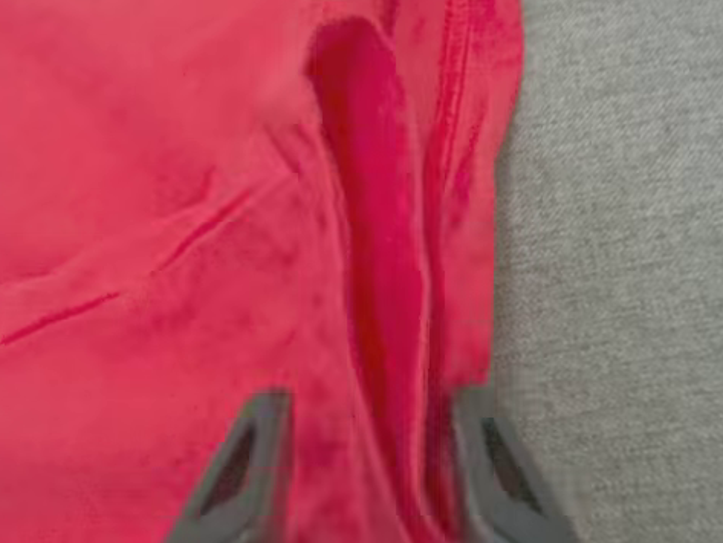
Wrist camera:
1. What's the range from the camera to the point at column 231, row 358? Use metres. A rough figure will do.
0.14 metres.
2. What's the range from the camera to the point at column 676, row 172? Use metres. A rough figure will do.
0.14 metres.
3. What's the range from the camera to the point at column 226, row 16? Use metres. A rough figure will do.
0.20 metres.
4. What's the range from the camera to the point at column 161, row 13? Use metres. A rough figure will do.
0.20 metres.
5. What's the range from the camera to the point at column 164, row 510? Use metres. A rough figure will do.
0.13 metres.
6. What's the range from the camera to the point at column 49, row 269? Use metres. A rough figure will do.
0.17 metres.
